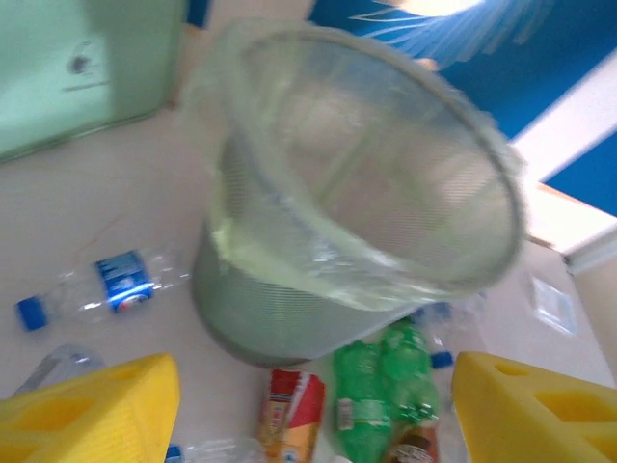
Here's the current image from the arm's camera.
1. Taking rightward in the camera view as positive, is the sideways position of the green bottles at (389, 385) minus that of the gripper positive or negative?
positive
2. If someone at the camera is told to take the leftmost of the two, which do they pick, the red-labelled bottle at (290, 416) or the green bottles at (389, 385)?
the red-labelled bottle
